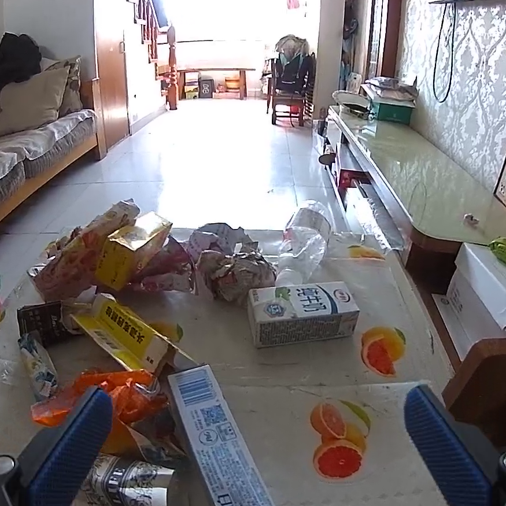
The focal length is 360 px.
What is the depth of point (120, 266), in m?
0.366
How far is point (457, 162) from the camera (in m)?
1.186
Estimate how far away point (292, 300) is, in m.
0.368
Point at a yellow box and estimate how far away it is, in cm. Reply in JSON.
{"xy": [130, 247], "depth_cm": 36.1}
